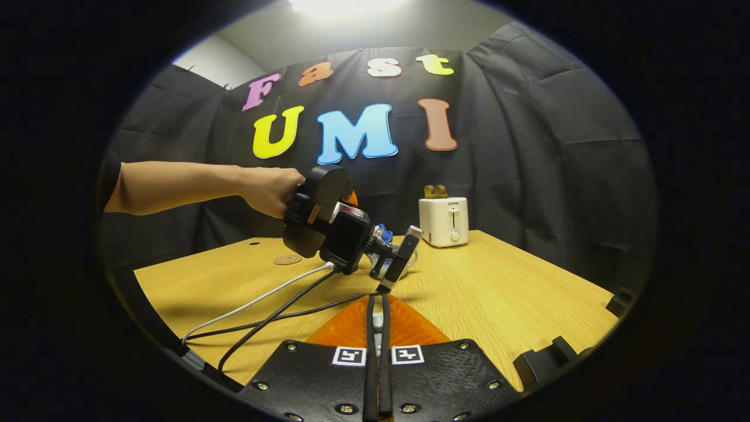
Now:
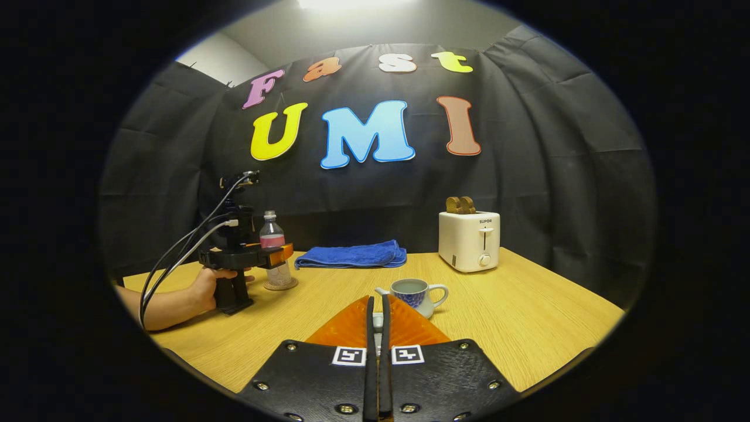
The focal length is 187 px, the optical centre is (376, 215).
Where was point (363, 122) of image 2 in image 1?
[353, 123]
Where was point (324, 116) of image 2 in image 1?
[319, 118]
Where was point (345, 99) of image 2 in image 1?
[337, 103]
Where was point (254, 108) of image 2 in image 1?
[253, 110]
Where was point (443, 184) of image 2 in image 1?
[423, 175]
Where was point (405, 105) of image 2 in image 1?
[390, 108]
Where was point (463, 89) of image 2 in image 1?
[443, 91]
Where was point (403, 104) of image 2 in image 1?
[388, 107]
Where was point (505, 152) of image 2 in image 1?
[480, 146]
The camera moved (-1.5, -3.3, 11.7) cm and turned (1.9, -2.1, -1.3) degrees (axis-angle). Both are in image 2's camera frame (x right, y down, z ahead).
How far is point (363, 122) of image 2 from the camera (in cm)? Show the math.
Match in image 1: (353, 123)
Lens distortion: too large to triangulate
Estimated depth: about 65.0 cm
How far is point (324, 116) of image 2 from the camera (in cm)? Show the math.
Match in image 1: (319, 118)
Lens distortion: too large to triangulate
Estimated depth: about 66.6 cm
